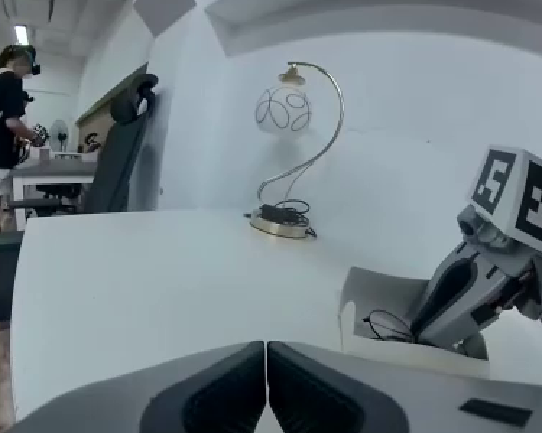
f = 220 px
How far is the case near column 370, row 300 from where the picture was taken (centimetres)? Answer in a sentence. The depth is 23 cm.
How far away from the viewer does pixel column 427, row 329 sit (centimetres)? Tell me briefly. Somewhere near 16 cm.
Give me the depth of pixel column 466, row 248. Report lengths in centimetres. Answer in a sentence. I'd say 18 cm.
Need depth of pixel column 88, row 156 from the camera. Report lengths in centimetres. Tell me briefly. Roughly 156 cm.
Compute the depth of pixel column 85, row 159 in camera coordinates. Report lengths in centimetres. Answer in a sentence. It's roughly 153 cm from the lens.
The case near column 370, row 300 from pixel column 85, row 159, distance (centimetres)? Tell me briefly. About 223 cm, straight-line.
